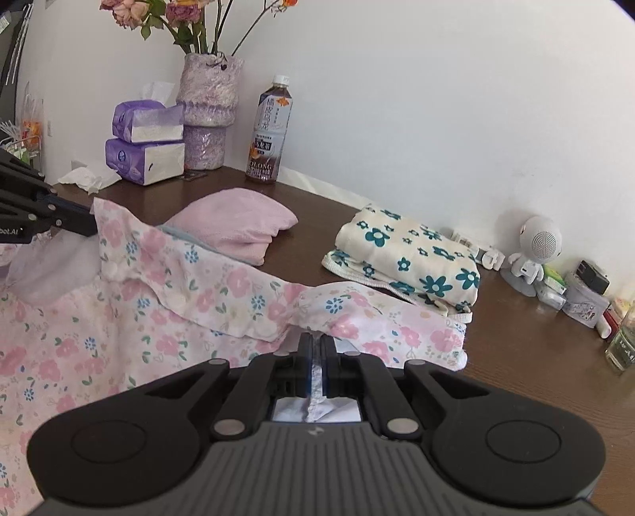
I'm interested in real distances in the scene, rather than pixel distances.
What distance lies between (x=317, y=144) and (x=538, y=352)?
0.510 metres

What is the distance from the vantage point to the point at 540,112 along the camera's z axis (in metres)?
0.348

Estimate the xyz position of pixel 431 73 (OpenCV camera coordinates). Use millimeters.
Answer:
(197, -336, 401)

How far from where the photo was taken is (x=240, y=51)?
49.4cm

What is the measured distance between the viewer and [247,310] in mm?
173

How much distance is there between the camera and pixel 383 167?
1.684ft

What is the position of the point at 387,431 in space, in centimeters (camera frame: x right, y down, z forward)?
(1.5, 3.4, 5.4)

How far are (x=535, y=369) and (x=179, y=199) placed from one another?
1.763 feet

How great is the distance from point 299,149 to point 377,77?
209mm

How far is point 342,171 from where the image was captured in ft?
1.791

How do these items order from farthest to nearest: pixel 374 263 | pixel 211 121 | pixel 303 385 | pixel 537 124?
pixel 211 121, pixel 537 124, pixel 374 263, pixel 303 385

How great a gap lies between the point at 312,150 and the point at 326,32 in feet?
0.805

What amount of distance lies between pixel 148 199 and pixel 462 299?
450mm

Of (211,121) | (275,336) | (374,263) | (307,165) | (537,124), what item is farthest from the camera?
(307,165)

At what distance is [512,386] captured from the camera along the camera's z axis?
0.765 feet

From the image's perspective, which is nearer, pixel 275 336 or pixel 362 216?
pixel 275 336

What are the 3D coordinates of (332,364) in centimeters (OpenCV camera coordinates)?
(0.5, 3.2, 9.5)

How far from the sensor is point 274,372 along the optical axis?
0.277 ft

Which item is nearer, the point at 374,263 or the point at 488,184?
the point at 374,263

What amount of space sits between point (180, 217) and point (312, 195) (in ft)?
0.961

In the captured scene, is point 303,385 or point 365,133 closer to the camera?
point 303,385

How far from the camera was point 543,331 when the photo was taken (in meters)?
0.330

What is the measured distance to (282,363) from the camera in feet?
0.298
